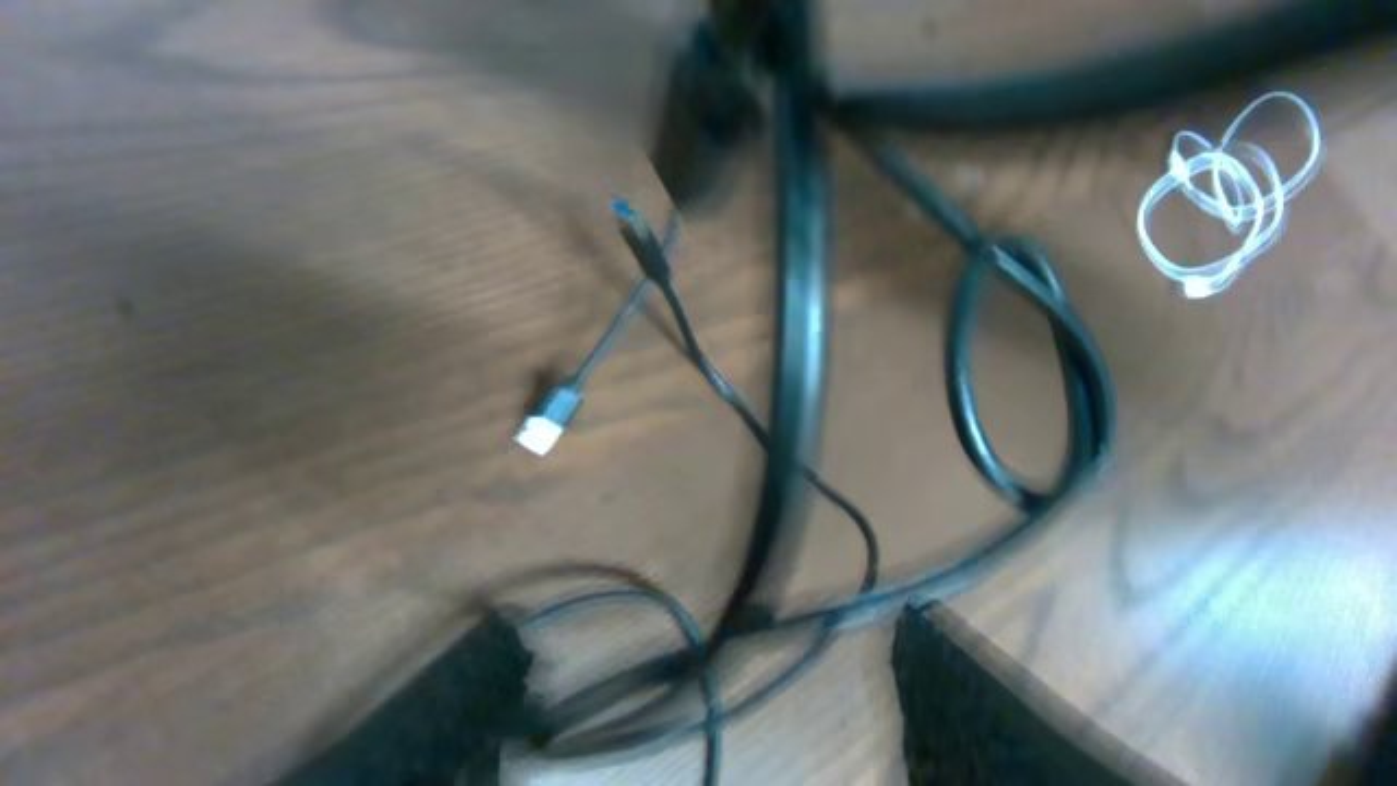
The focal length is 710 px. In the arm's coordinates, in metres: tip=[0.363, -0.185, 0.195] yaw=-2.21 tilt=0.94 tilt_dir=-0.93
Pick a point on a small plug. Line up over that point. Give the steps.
Small plug: at (546, 424)
Spot straight below the gripper: (502, 688)
Gap right in the picture ≈ 0.006 m
Gap up in the picture ≈ 0.106 m
Picture right, in the arm's axes = (cos(yaw), sin(yaw)) = (cos(-2.21), sin(-2.21)) = (-0.597, -0.803)
Picture up, in the arm's axes = (-sin(yaw), cos(yaw)) = (0.803, -0.597)
Move = gap right × picture right + gap up × picture up = 0.006 × (-0.597, -0.803) + 0.106 × (0.803, -0.597) = (0.082, -0.068) m
Target = tip + move = (0.363, -0.185) + (0.082, -0.068) = (0.445, -0.253) m
Length of the move = √(0.082² + (-0.068)²) = 0.107 m
Lined up before moving (within 0.02 m)? 0.107 ≥ 0.02, so no
